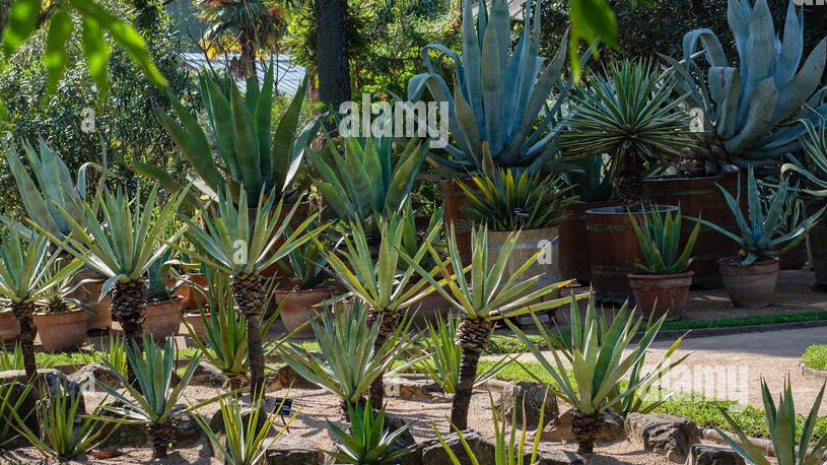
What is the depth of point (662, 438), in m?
6.105
